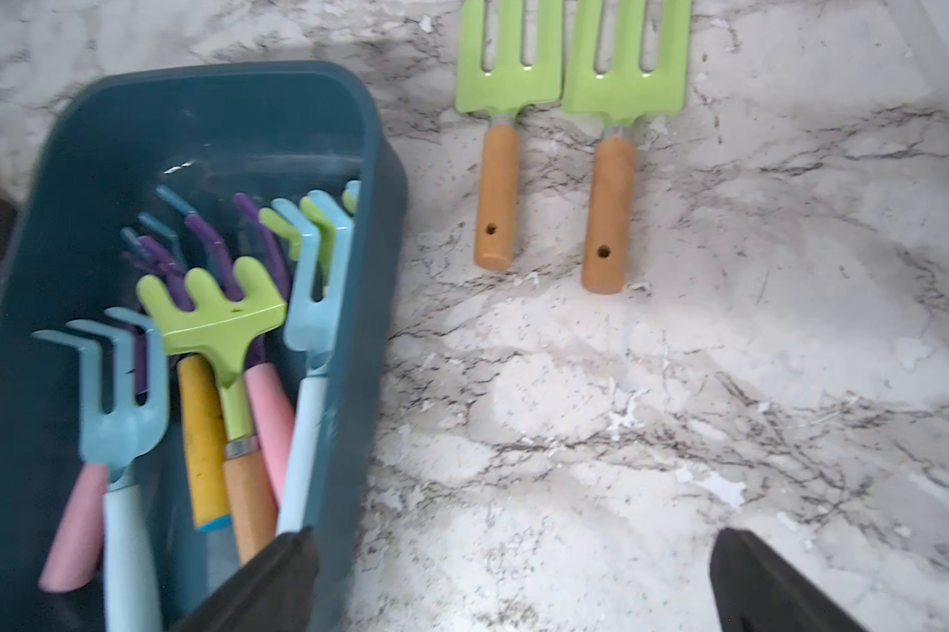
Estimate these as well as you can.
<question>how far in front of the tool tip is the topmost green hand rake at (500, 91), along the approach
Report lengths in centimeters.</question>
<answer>around 25.1 centimeters</answer>
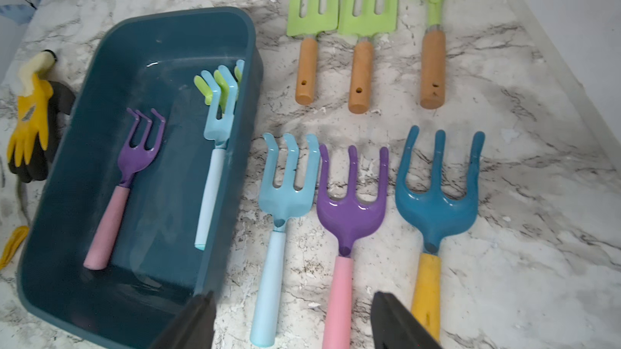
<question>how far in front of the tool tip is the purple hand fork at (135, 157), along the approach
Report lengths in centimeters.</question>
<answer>around 26.3 centimeters</answer>
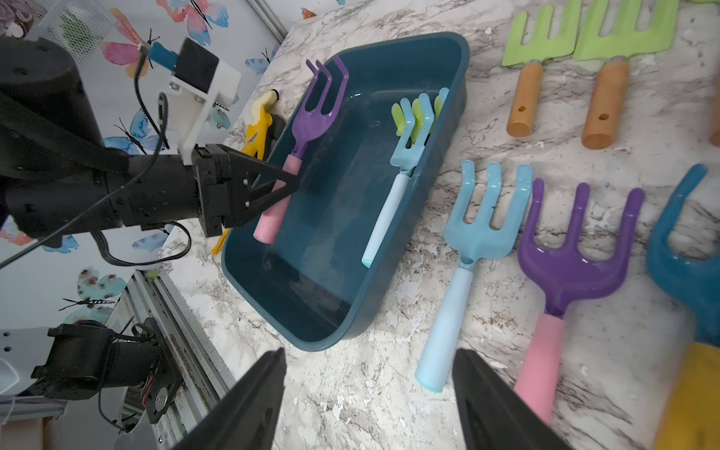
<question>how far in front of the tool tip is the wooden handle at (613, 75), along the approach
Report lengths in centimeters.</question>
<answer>around 19.7 centimeters</answer>
